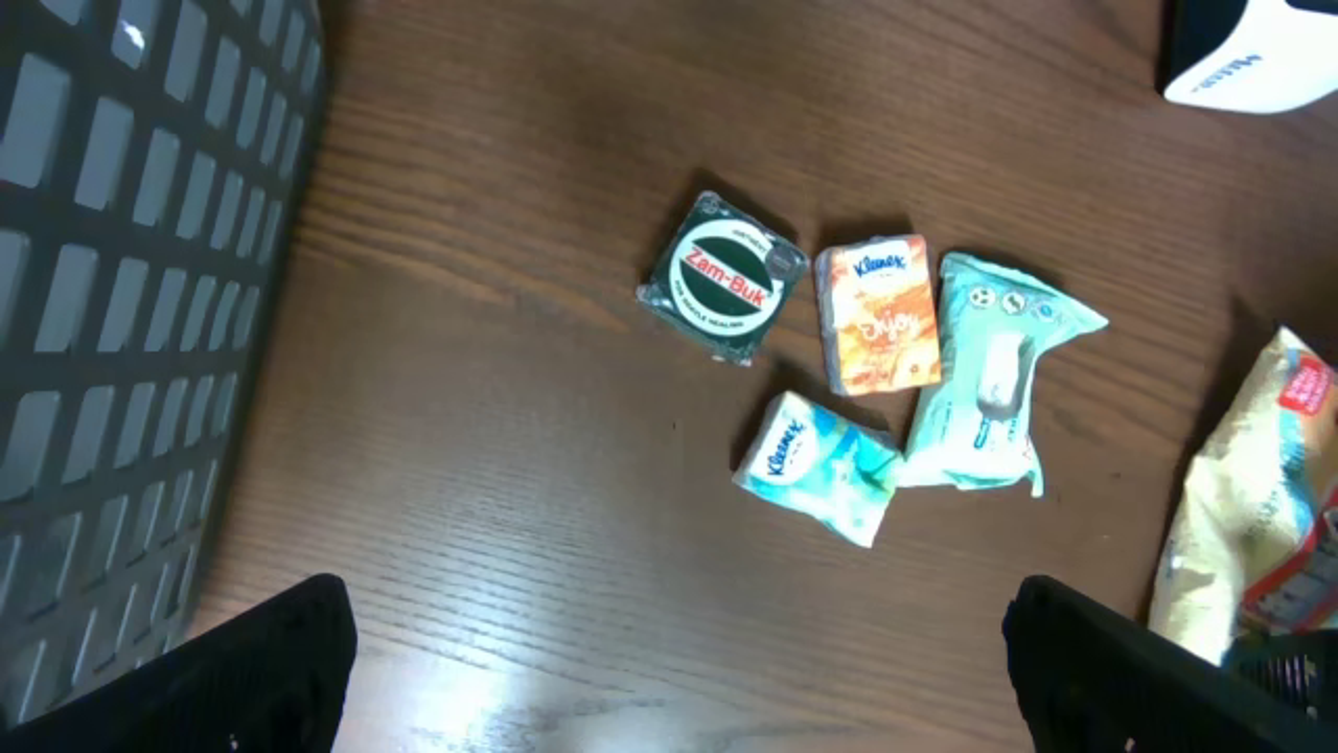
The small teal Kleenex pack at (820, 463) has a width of 48mm.
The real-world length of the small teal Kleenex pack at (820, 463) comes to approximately 72mm.
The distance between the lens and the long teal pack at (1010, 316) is 335mm.
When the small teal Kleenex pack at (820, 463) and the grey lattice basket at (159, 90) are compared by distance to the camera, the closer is the grey lattice basket.
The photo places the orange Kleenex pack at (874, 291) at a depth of 328mm.
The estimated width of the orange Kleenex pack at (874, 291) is 54mm.
